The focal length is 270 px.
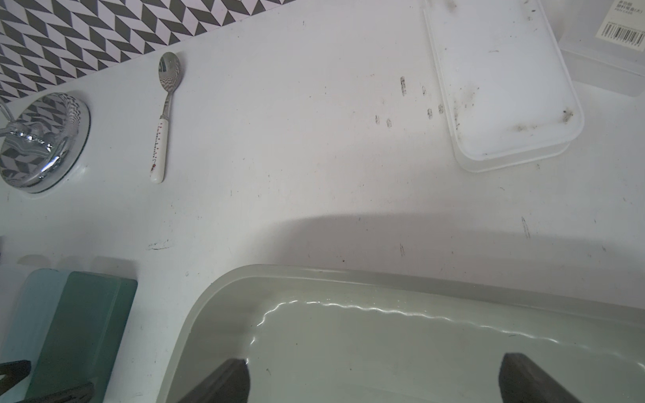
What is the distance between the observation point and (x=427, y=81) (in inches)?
9.89

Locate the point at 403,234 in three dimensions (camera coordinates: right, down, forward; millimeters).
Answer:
(70, 26, 218)

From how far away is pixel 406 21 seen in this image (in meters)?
0.282

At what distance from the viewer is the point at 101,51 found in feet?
1.456

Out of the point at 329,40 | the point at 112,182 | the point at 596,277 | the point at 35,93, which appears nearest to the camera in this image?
the point at 596,277

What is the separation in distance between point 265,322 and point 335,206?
11.6cm

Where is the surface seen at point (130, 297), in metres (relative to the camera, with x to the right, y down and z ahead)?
(-0.200, 0.095, 0.299)

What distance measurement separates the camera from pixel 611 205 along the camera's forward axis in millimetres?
169

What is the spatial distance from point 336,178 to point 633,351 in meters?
0.238

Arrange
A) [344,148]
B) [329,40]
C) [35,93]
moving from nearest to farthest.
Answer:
[344,148] < [329,40] < [35,93]

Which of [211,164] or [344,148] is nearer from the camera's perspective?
[344,148]

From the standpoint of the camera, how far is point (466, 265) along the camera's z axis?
7.60 inches

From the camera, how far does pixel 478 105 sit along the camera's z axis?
20.2 centimetres

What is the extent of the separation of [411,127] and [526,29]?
0.377 feet

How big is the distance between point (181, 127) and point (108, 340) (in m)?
0.232

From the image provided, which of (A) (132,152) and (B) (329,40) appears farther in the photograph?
(A) (132,152)

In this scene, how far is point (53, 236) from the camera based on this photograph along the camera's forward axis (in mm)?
379

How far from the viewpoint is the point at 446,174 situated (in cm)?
21.9

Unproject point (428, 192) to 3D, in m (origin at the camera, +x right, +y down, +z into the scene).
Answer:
(0.092, -0.007, 0.220)

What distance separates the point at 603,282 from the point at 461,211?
10.1 centimetres

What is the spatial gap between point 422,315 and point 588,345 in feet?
0.344

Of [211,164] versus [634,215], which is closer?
[634,215]

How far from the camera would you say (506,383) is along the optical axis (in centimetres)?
7.9
